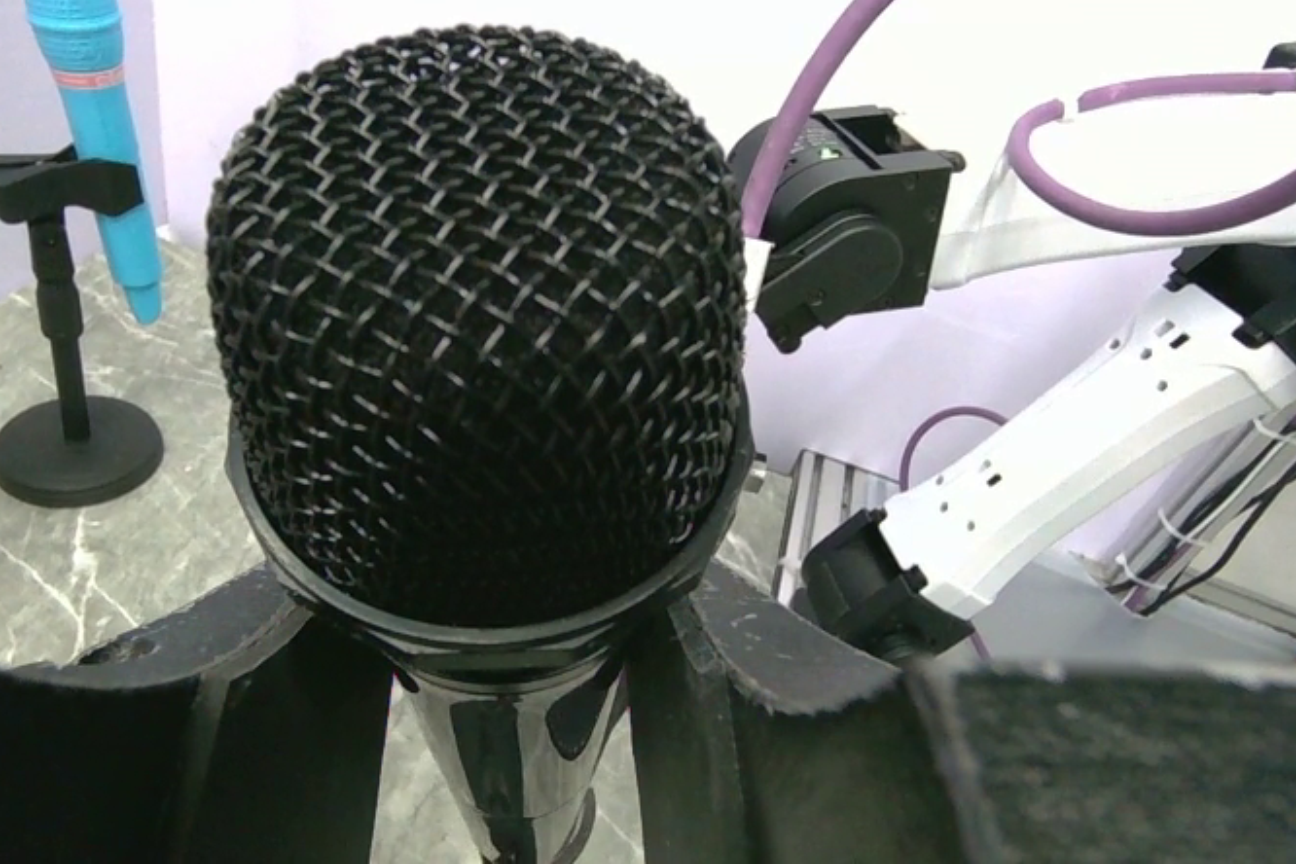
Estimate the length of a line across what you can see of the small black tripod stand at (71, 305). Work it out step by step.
Real size ≈ 23.5 cm
Opposite edges: (66, 148), (78, 504)
Size in the image = √((78 - 66)² + (504 - 148)²) = 356 px
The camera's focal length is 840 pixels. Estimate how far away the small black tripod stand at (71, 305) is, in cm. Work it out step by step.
Depth = focal length · real size / size in the image = 840 · 23.5 / 356 = 55.4 cm
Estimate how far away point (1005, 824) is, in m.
0.032
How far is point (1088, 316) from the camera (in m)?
0.648
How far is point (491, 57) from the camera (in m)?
0.068
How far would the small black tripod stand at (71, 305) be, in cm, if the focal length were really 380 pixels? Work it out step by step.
Depth = focal length · real size / size in the image = 380 · 23.5 / 356 = 25.1 cm
